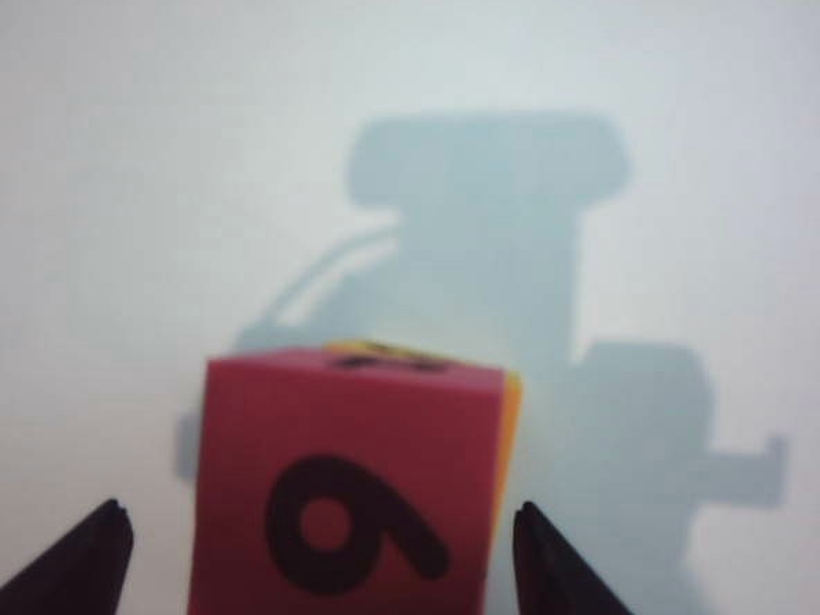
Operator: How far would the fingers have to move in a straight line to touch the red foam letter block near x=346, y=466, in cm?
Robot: approximately 0.9 centimetres
